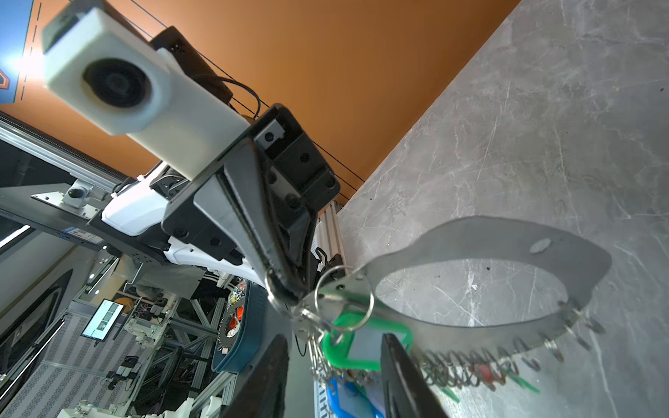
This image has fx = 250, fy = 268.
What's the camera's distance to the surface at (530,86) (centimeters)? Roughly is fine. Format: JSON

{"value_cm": 39}

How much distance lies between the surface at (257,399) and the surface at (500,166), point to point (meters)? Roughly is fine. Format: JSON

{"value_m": 0.41}

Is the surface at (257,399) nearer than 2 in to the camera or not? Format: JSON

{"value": false}

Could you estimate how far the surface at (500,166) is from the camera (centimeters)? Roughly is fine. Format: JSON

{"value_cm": 36}

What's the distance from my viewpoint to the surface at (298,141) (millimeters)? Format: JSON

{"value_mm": 158}

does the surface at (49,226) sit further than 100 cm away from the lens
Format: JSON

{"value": false}

